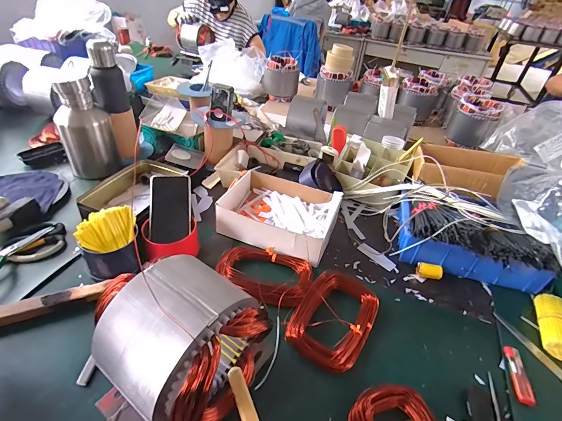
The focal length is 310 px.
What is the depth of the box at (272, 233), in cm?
70.6
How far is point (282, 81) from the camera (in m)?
1.35
